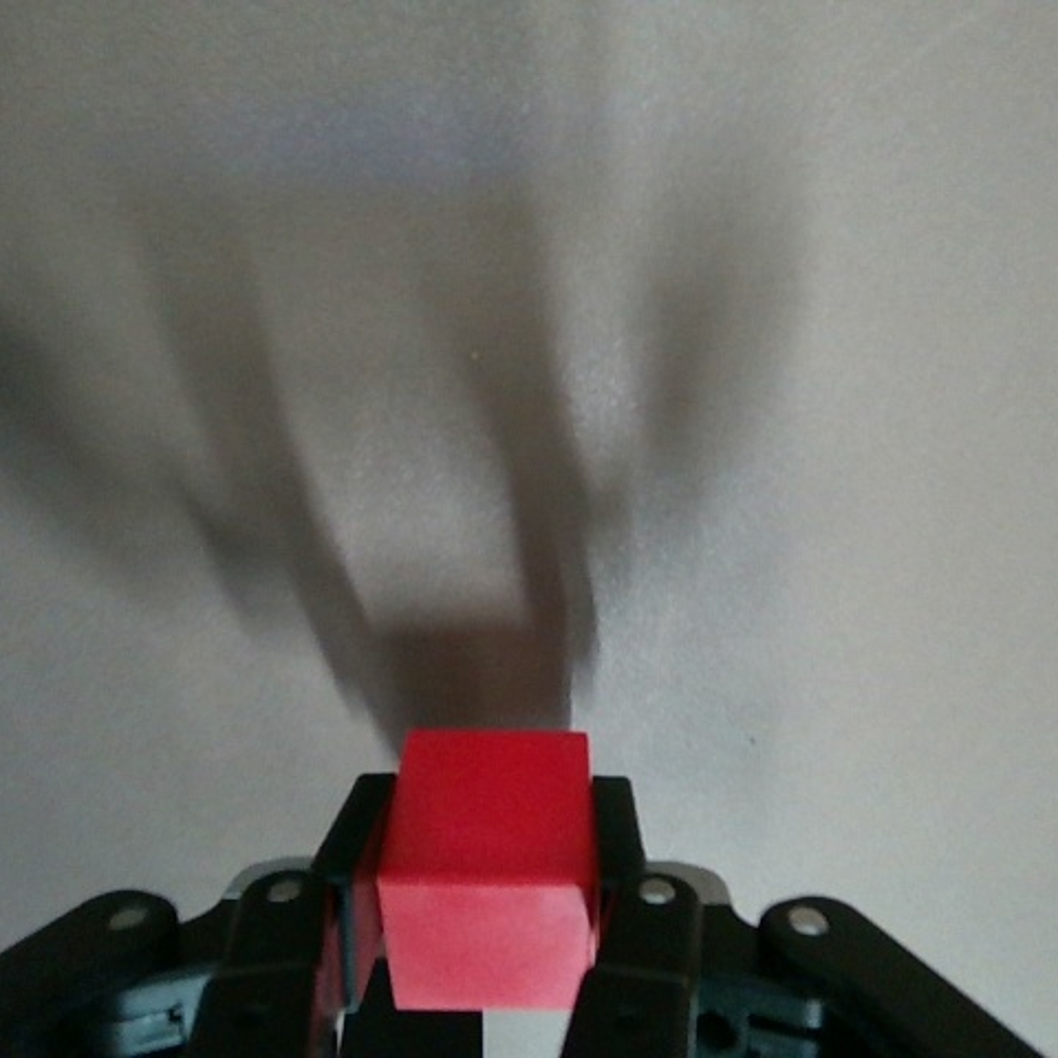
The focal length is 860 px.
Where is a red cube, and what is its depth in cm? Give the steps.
Position in the image: (488, 869)
Edge pixels: (488, 732), (488, 1008)
Size in the image = 1008 - 732 = 276 px
Actual size ~ 4.5 cm
Distance = focal length * actual size / size in the image = 860 * 4.5 / 276 = 14.0 cm
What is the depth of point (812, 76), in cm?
11.2
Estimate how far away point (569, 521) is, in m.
0.15
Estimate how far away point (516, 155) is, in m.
0.12
